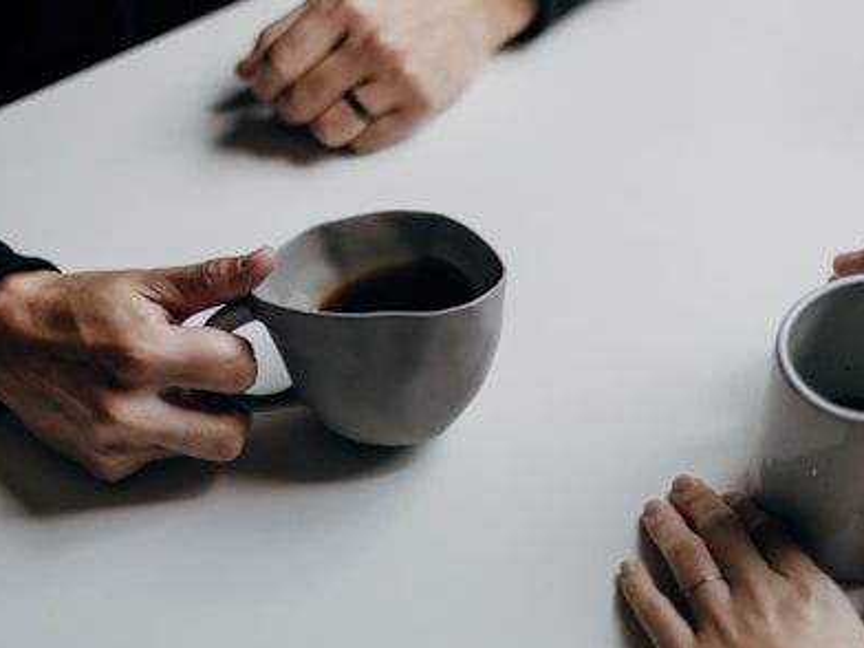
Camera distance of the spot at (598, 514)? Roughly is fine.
Close to 74 centimetres.
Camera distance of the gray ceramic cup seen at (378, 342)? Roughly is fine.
Close to 71 centimetres.
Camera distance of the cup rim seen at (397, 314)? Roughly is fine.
Close to 70 centimetres.
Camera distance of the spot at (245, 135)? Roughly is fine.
Close to 94 centimetres.
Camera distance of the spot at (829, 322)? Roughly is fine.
Close to 70 centimetres.
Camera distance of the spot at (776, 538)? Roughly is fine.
Close to 70 centimetres.
